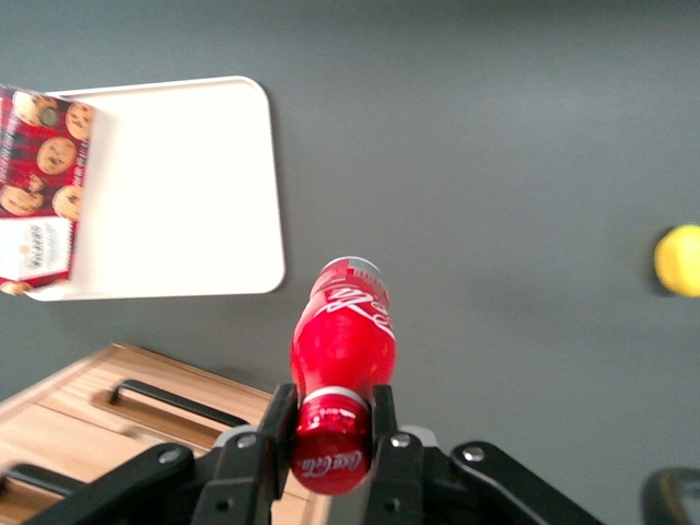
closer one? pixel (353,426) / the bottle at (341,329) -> Pixel (353,426)
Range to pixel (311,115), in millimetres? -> 517 millimetres
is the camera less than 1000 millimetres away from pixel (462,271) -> Yes
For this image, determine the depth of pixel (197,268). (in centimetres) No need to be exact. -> 56 centimetres
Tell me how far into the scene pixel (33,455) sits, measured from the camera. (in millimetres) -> 366 millimetres
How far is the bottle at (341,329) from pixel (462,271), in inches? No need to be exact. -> 15 inches
